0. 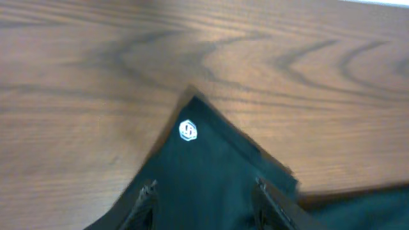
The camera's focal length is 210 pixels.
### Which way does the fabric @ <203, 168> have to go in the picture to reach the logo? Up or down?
up

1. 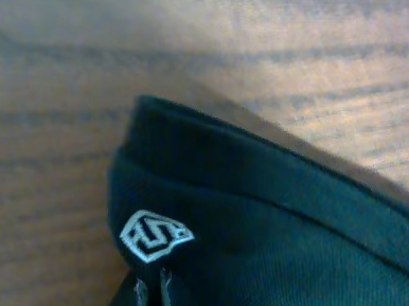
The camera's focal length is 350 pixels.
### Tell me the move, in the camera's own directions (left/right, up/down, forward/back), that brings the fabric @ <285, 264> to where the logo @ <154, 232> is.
39mm left, 11mm up, 5mm back

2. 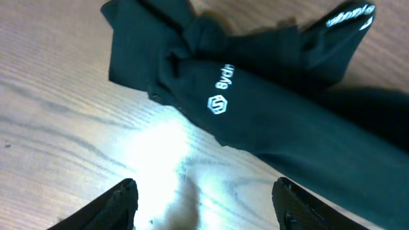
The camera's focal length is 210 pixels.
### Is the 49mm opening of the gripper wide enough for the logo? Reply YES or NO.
YES

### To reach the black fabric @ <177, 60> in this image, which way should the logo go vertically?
up

